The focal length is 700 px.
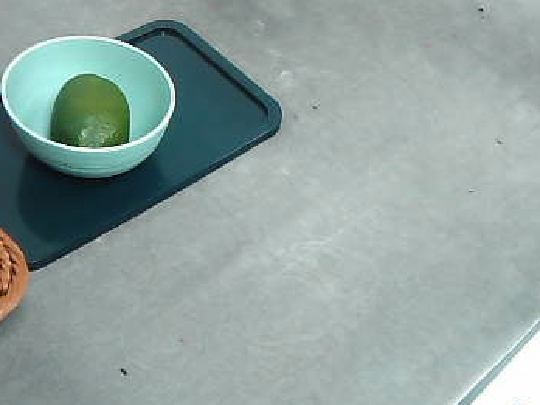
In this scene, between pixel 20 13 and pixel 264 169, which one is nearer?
pixel 264 169

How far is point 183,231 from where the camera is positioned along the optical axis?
1.686 feet

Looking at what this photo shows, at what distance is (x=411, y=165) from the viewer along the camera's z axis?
23.60 inches

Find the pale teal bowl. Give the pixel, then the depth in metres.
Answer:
(33, 81), 0.527 metres

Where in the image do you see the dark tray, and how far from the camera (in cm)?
(218, 112), 59.8 cm

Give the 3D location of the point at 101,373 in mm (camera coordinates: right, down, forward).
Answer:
(-105, 107, 430)

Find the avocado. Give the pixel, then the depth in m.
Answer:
(90, 109), 0.513 m

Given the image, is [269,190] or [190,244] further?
[269,190]

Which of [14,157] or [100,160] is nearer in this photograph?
[100,160]

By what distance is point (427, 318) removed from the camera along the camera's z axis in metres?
0.50

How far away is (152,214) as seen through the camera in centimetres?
51.9

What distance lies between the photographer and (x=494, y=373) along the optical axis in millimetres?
482

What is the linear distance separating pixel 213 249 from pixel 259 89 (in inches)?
6.98

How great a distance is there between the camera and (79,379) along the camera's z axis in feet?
1.39

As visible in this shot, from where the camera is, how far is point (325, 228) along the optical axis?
0.54m

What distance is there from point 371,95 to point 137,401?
360 millimetres

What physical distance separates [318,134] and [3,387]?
326mm

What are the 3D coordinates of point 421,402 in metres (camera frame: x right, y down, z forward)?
(0.099, 0.131, 0.455)

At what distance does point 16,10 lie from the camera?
64.3 cm

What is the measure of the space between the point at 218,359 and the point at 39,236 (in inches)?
6.01
